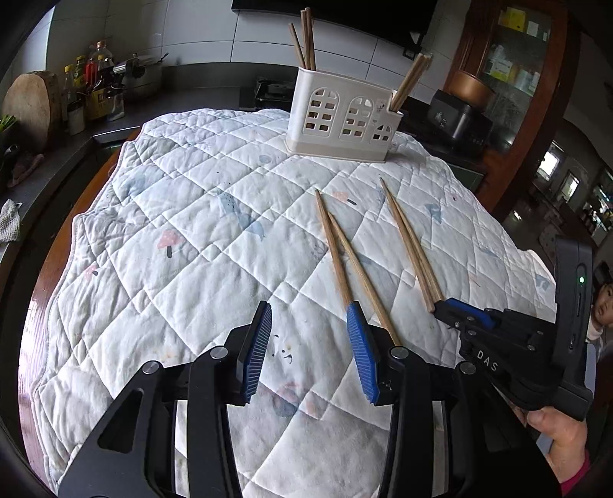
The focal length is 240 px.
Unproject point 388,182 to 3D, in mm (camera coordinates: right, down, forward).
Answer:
(132, -109, 368)

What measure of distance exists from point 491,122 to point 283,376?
4.011 feet

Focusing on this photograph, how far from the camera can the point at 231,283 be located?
185 mm

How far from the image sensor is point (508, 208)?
37.39 inches

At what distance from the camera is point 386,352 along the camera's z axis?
75 mm

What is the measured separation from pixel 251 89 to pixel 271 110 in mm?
479

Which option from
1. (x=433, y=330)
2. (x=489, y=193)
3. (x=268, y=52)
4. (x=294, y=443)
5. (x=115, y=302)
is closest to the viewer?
(x=294, y=443)

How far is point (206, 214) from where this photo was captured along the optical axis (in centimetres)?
23.3

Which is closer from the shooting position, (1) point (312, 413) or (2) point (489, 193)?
(1) point (312, 413)

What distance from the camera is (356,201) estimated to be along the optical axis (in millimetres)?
304

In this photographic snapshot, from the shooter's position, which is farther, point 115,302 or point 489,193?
point 489,193

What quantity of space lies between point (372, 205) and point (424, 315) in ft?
0.543

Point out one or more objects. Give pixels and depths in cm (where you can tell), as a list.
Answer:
- round cutting board (28, 107)
- white quilted cloth (191, 214): 22.9 cm
- child (602, 306)
- black appliance (458, 120): 76.7 cm
- white utensil holder (342, 119): 33.5 cm

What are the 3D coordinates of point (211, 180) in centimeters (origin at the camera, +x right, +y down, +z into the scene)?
(-12.5, -8.7, 27.7)

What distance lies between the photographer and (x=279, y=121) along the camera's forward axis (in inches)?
18.59

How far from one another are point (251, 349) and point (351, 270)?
0.500 feet

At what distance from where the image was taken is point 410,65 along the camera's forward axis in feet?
2.943

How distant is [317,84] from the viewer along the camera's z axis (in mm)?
283
